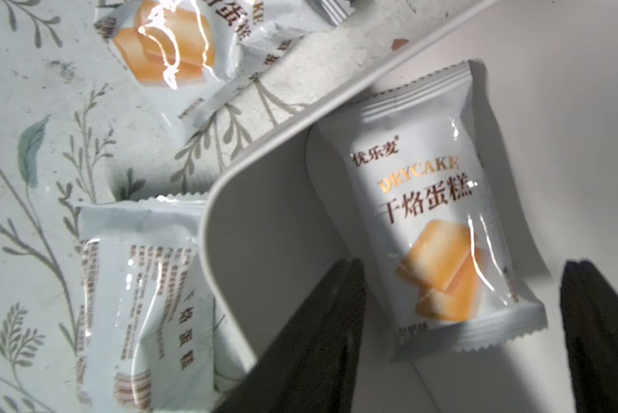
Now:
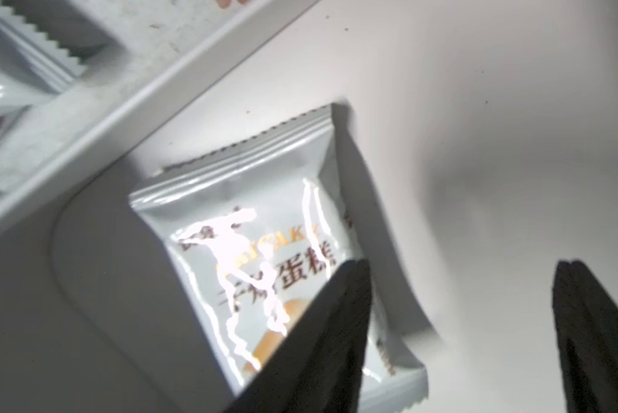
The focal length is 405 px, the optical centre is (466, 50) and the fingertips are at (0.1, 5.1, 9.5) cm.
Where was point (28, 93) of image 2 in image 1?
[319, 23]
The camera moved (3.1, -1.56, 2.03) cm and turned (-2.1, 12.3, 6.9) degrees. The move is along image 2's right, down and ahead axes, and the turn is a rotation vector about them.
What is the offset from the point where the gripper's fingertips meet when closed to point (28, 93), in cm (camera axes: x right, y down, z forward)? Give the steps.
In image 1: (319, 23)
Lens distortion: small
Without the rotation = (319, 23) rotated by (2.1, -12.3, -6.9) degrees = (207, 30)
Disparity in x = 207 - 28 = 179 px
Pixels from centre = 207 - 466 = -259 px
Depth = (focal length * move right - pixels from centre * move ahead) / disparity = (405 * 3.1 - (-259) * 2.03) / 179 = (1255.5 - (-525.77)) / 179 = 1781.27 / 179 = 10.0 cm
Right of the camera = (x - centre x) * depth / focal length = (28 - 466) * 10.0 / 405 = -10.8 cm
Down from the camera = (y - centre y) * depth / focal length = (93 - 50) * 10.0 / 405 = 1.1 cm
From the fingertips = (right, down, depth) - fingertips = (-10.8, 1.1, 10.0) - (0.1, 5.1, 9.5) = (-10.9, -4.0, 0.5) cm
Would the fingertips close on that exact spot? no
